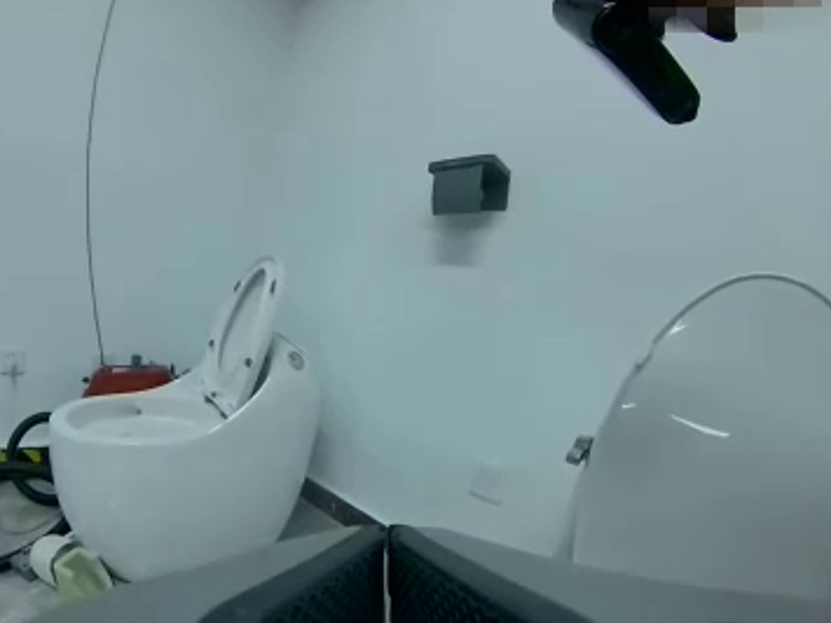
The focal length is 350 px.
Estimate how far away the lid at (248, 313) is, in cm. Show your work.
Actual size ≈ 43.4 cm
Opposite edges: (216, 405), (268, 257)
Apparent size = √((268 - 216)² + (405 - 257)²) = 157 px
Distance = focal length × actual size / apparent size = 350 × 43.4 / 157 = 96.8 cm
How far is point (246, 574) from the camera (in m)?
0.078
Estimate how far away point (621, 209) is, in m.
0.662
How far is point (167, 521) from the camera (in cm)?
67.5
